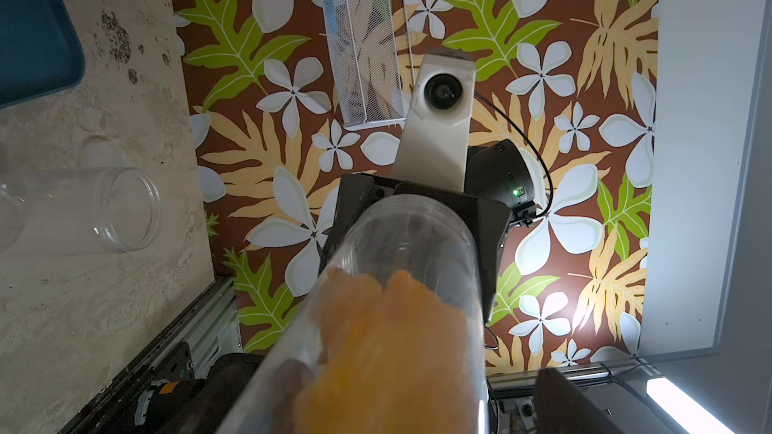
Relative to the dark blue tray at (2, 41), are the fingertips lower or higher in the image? In the image, the fingertips appear lower than the dark blue tray at (2, 41).
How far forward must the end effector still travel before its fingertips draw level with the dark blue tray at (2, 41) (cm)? 24.6 cm along the approach axis.
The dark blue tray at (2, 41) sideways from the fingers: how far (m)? Something like 0.328 m left.
